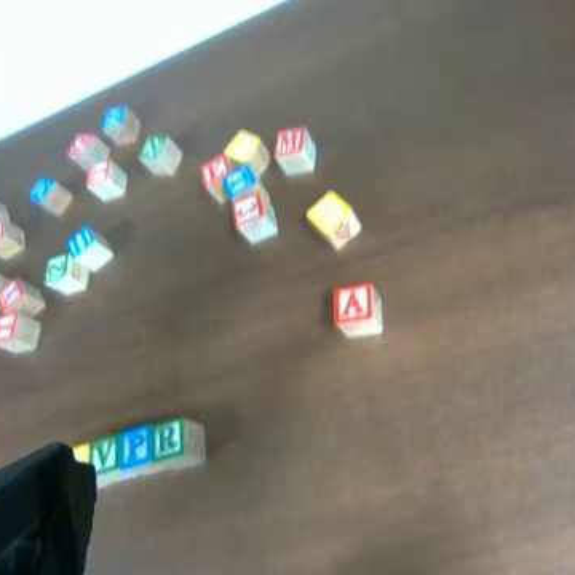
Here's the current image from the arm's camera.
Looking at the image, how far left or right of the fingertips is the yellow block at (x=328, y=213) (millimetres)? -> Left by 6 millimetres.
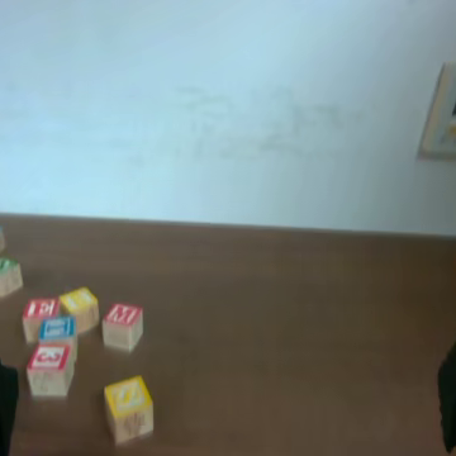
Looking at the image, how far left or right of the fingertips is the red-lettered block at (x=124, y=317) (millimetres)? -> Left by 82 millimetres.
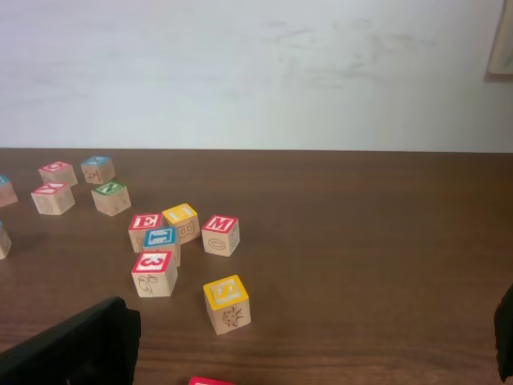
Looking at the image, how far left or right of the fingertips is the yellow block at (x=224, y=290) (millimetres)? -> Left by 64 millimetres.
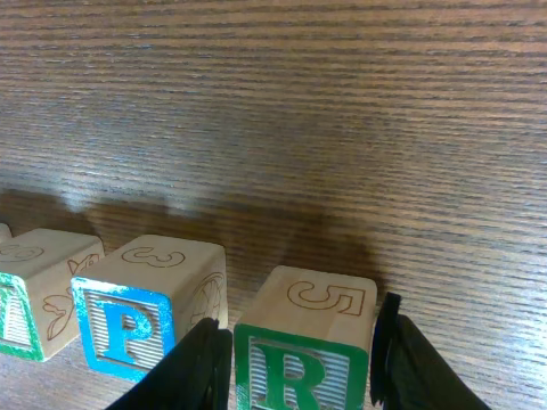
Looking at the image, how far left or right of the fingertips is the block at (x=11, y=278) (millimetres)? -> Left by 75 millimetres.
